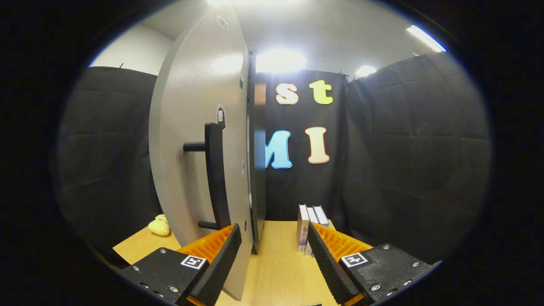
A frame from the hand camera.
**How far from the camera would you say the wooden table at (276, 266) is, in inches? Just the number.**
17.3

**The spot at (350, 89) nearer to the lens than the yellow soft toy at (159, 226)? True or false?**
False

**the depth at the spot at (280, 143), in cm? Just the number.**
112.3

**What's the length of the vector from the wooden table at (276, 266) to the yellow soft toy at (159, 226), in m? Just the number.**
0.647

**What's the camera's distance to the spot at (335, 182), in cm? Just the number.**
108.6

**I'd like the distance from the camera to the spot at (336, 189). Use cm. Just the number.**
108.4

